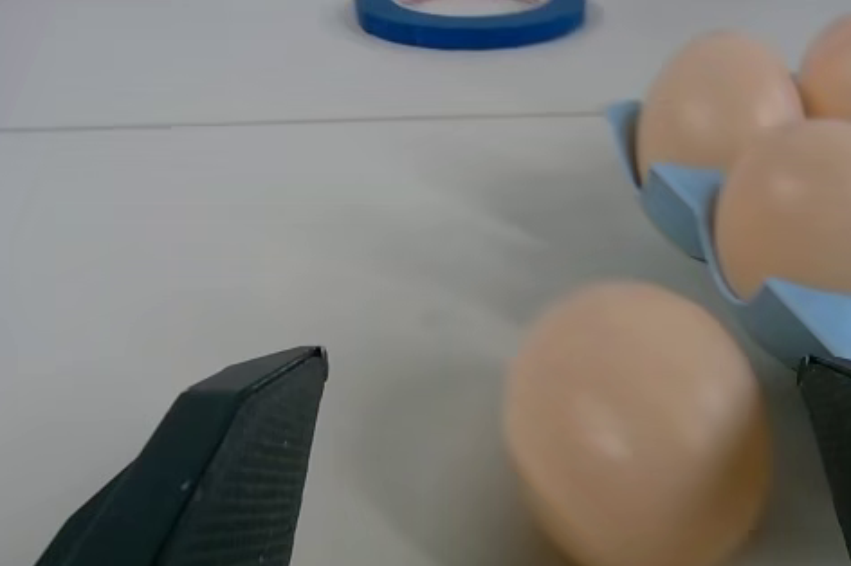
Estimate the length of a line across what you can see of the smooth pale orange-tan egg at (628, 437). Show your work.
Actual size ≈ 3.7 cm
Edges: (525, 482), (755, 383)
Size in the image = √((755 - 525)² + (482 - 383)²) = 250 px
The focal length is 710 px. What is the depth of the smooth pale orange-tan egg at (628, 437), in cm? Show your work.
Distance from the camera = focal length × actual size / size in the image = 710 × 3.7 / 250 = 10.5 cm
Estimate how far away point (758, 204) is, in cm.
13.2
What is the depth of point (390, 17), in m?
0.326
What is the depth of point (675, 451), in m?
0.096
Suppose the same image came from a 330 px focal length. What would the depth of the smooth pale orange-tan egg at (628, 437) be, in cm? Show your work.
Distance from the camera = focal length × actual size / size in the image = 330 × 3.7 / 250 = 4.9 cm
